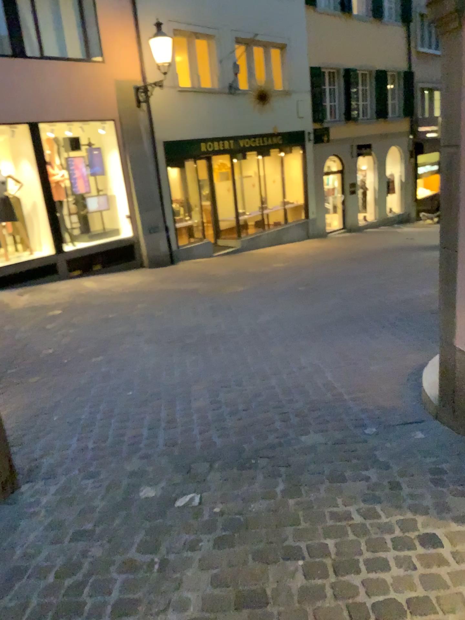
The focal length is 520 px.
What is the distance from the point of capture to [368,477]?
246 cm

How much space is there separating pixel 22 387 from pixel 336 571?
10.2ft

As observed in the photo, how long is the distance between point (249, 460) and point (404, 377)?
1520mm

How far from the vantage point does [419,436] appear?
2.86 m

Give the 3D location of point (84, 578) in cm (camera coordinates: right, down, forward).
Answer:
(-55, 104, 196)

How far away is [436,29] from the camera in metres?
2.43

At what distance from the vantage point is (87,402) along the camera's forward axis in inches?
148

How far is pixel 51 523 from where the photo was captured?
2361 millimetres

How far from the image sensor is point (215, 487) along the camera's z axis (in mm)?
2514

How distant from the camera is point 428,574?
1791mm

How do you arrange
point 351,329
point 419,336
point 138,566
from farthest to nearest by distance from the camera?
point 351,329 > point 419,336 > point 138,566

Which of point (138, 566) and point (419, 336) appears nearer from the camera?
point (138, 566)

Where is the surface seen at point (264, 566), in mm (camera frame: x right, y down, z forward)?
(121, 977, 1923)

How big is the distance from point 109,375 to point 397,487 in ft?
8.52

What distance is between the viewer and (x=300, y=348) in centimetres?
452

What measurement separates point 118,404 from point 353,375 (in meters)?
1.72

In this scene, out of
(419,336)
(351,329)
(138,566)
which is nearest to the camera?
(138,566)

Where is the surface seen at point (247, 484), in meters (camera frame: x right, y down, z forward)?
(0.08, 0.87, 2.50)

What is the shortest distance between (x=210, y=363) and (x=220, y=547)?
2.30 meters

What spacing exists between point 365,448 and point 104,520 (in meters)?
1.37

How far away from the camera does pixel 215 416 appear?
3338mm

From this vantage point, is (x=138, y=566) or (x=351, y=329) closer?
(x=138, y=566)
